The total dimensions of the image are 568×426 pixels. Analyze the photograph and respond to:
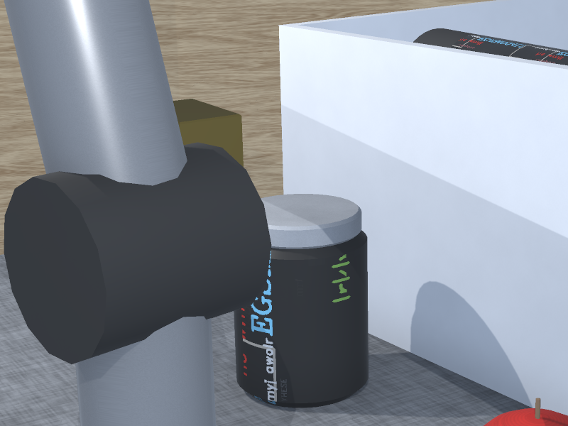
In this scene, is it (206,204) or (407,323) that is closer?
(206,204)

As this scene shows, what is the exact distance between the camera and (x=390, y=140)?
2.801ft

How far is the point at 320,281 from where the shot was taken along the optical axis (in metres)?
0.765

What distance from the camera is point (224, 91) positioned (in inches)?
144.59

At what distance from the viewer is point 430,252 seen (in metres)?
0.839

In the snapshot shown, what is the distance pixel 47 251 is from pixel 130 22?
0.326 feet

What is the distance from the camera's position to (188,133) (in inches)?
103.56

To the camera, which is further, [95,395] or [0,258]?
[0,258]

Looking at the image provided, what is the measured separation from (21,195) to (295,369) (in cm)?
31.7

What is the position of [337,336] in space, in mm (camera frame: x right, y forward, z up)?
(34, 780, -79)

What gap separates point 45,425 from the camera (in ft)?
2.553

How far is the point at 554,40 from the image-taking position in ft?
3.620

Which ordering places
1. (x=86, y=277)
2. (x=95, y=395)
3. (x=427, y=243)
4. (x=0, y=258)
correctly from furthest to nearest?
(x=0, y=258) → (x=427, y=243) → (x=95, y=395) → (x=86, y=277)

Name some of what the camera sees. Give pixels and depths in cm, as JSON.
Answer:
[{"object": "jar", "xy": [307, 306], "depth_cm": 76.8}]

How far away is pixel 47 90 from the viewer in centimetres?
49.8

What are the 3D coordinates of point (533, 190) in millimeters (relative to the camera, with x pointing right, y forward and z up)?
(152, 748, 14)

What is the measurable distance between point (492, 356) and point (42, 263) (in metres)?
0.392

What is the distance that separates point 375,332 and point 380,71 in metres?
0.196
